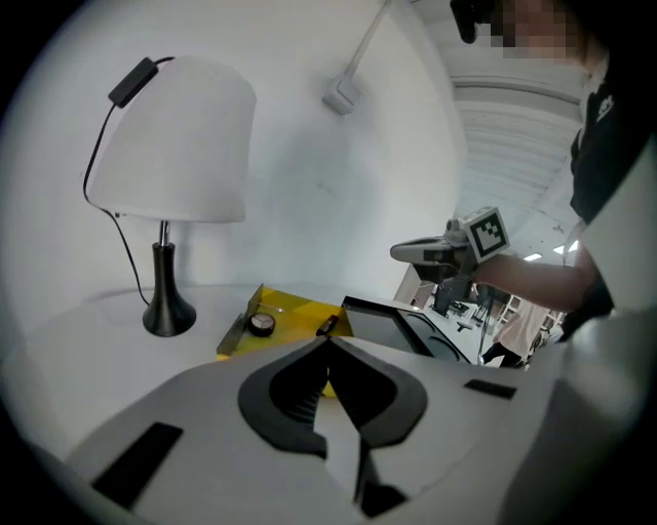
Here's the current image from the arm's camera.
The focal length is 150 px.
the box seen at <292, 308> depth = 35 centimetres
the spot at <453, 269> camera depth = 21 centimetres
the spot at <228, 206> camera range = 15 centimetres
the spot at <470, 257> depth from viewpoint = 18 centimetres
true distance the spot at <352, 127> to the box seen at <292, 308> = 55 centimetres
